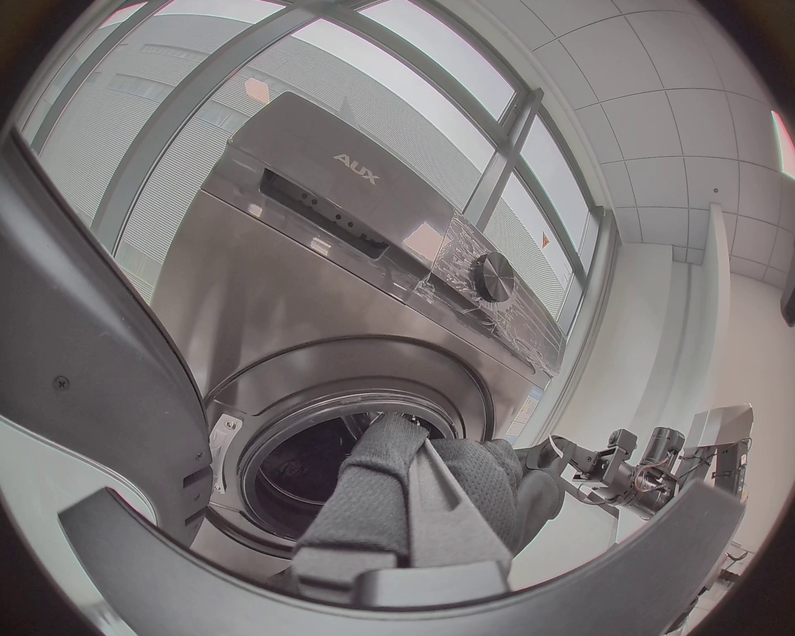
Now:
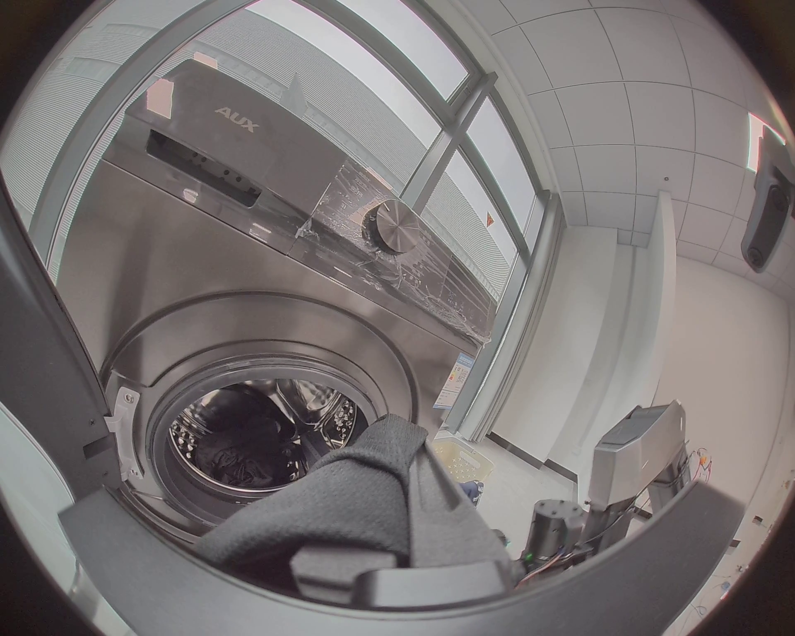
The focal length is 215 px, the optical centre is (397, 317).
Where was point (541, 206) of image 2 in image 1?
[596, 224]
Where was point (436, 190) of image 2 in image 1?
[493, 215]
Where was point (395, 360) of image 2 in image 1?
[479, 395]
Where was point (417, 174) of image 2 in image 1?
[475, 197]
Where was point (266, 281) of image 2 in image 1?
[386, 328]
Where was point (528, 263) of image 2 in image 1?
[584, 284]
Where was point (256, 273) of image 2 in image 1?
[378, 321]
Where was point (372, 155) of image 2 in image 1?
[430, 180]
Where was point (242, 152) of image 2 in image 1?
[367, 205]
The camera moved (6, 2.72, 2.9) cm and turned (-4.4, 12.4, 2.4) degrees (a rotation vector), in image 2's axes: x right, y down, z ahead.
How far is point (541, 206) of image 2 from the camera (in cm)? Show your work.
In image 1: (596, 224)
Lens distortion: too large to triangulate
Estimated depth: about 205.1 cm
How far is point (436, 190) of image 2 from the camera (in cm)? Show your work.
In image 1: (493, 215)
Lens distortion: too large to triangulate
Estimated depth: about 120.2 cm
